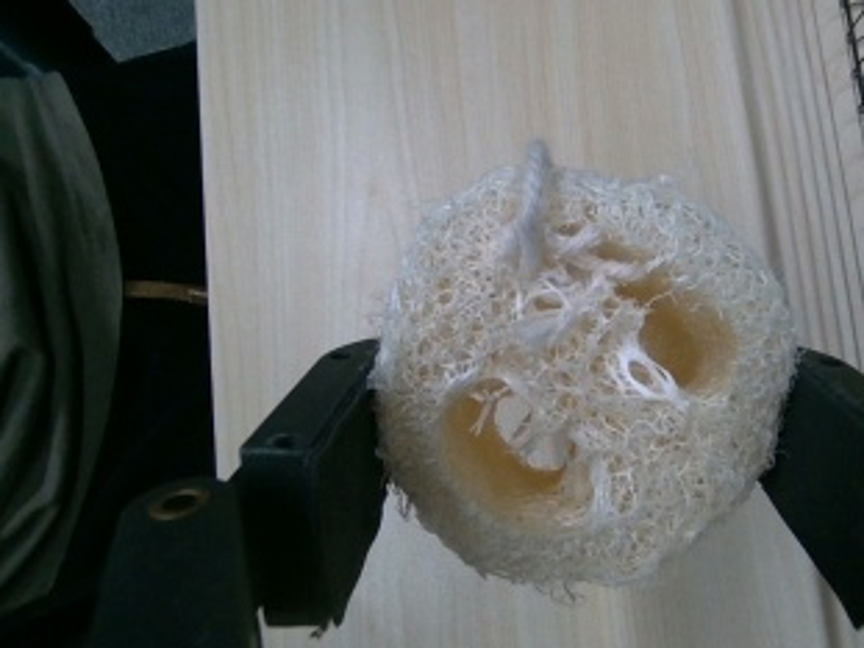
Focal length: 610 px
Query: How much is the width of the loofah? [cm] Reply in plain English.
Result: The loofah measures 5.0 cm across.
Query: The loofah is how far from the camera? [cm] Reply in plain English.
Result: The distance from the camera to the loofah comes out to 7.1 cm.
